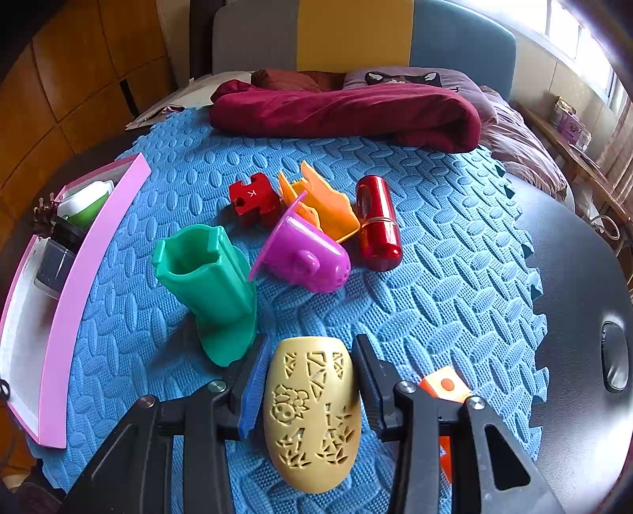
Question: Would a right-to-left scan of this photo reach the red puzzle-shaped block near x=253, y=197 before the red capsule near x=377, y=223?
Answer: No

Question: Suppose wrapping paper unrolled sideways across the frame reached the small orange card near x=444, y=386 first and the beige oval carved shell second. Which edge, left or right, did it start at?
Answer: Right

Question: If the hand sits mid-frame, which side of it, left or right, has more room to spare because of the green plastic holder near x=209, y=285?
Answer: Right

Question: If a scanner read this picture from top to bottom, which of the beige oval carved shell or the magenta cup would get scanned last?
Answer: The beige oval carved shell

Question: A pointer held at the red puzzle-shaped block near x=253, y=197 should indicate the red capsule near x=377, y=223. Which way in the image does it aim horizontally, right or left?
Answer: Right

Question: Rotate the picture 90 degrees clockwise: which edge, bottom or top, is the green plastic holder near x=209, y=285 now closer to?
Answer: Top

